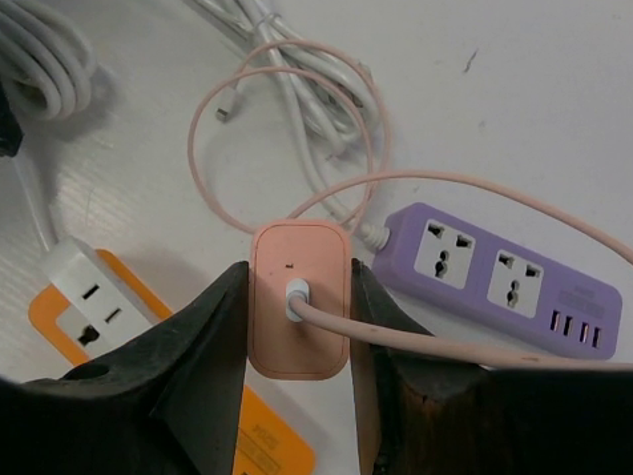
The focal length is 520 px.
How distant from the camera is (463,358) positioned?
83 mm

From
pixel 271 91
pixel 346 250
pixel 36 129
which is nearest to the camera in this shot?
pixel 346 250

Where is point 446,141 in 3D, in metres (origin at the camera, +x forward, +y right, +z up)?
(0.360, 0.090, 0.067)

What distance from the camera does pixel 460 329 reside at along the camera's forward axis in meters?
0.34

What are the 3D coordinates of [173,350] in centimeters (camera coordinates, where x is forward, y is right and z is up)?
(8.3, -2.3, -1.8)

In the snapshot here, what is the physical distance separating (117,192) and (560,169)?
0.31 metres

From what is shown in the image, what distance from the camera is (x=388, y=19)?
1.196 ft

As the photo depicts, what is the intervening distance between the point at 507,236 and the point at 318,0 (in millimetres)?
208

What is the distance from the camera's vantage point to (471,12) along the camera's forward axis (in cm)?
38.4

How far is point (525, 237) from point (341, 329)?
0.982 ft

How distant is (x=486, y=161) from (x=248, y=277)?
0.898 ft

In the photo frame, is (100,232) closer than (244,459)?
No

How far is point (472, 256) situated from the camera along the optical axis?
0.32 m

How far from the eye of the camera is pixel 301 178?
0.33m

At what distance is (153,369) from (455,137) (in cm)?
32.2

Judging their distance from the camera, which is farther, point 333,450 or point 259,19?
point 259,19

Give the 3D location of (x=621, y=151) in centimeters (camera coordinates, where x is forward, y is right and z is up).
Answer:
(39.9, 23.7, 6.7)

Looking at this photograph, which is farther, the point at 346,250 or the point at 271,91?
the point at 271,91

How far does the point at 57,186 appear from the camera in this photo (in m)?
0.29

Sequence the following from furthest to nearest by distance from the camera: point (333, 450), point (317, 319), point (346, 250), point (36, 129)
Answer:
point (36, 129) > point (346, 250) > point (317, 319) > point (333, 450)

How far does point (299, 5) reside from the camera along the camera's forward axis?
1.140 ft

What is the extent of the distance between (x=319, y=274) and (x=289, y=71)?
0.20 meters

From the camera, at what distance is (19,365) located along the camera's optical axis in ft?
0.88
